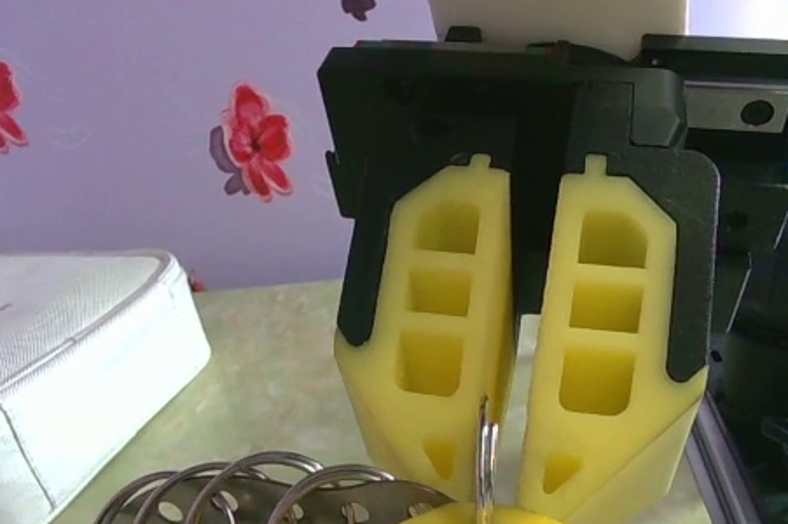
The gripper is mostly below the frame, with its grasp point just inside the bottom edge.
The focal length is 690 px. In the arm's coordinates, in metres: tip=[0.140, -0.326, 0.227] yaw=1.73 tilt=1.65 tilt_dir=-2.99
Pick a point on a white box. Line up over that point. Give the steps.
White box: pixel (48, 355)
Spot straight below the gripper: below the image
Offset right in the image ≈ -0.293 m
Offset up in the image ≈ 0.291 m
Image right, in the arm's axes = (cos(yaw), sin(yaw)) = (cos(1.73), sin(1.73)) = (-0.159, 0.987)
Image up, in the arm's axes = (-sin(yaw), cos(yaw)) = (-0.987, -0.159)
Move = offset right * image right + offset up * image up = -0.293 * (-0.159, 0.987) + 0.291 * (-0.987, -0.159) = (-0.241, -0.335) m
Target = tip + move = (0.140, -0.326) + (-0.241, -0.335) = (-0.101, -0.661) m
Distance to move = sqrt((-0.241)^2 + (-0.335)^2) = 0.413 m
Lined up before moving (within 0.02 m)? 0.413 >= 0.02, so no
